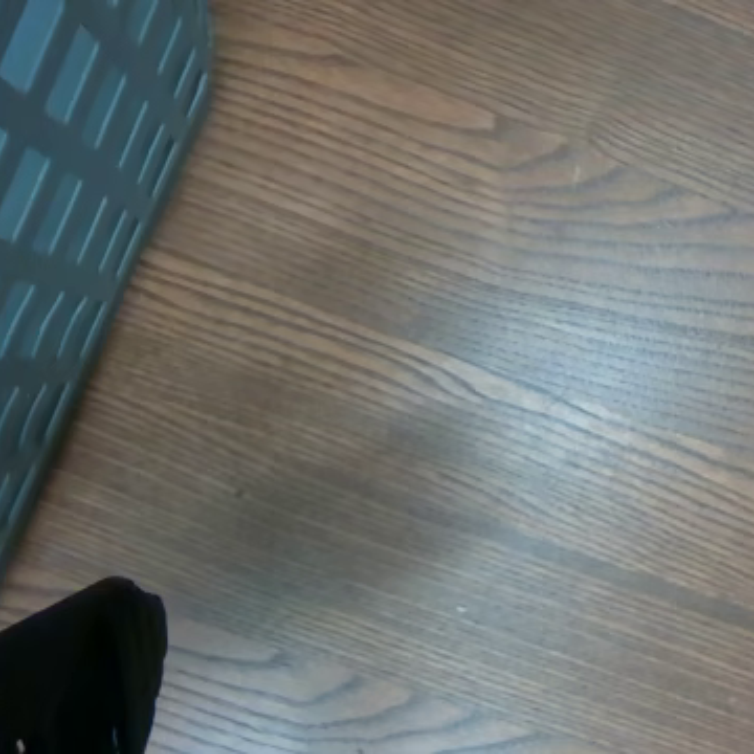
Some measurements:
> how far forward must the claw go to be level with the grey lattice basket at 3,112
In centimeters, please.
10.8
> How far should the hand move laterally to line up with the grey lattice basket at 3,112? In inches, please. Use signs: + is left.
+4.6
